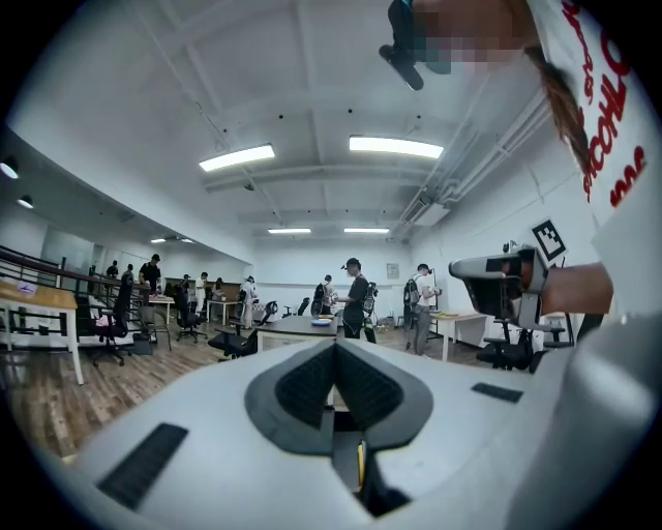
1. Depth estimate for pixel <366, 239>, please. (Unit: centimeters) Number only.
502.9
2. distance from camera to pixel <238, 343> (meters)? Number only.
1.598
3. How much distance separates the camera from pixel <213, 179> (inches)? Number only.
106.6
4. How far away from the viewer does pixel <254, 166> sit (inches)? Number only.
102.5
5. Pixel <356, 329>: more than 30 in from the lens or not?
Yes
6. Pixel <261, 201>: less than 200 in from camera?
Yes
